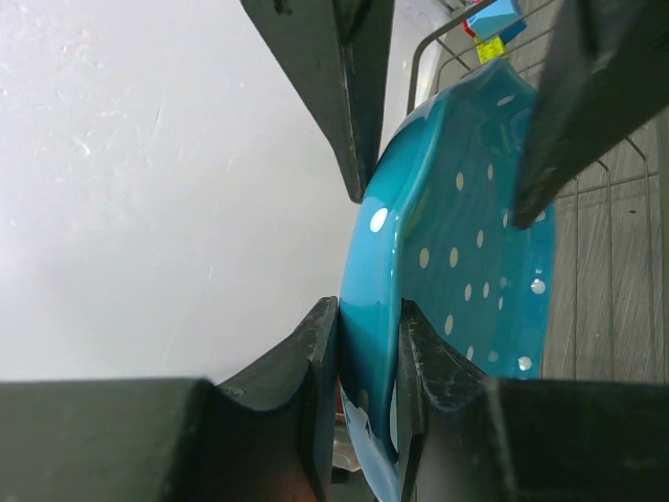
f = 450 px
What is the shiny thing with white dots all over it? A blue polka-dot plate or shallow dish
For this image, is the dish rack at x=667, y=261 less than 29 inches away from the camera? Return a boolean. True
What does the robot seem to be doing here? It seems to be gripping a dish by its rim, either putting it into or taking it out of a wire rack.
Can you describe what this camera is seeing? Dark gripper fingers close in on a glossy blue dish with white spots, seen tilted on its side. A metal wire rack stands on the right, with some small blue and yellow items near the top. A plain, pale, slightly marked surface fills most of the left side.
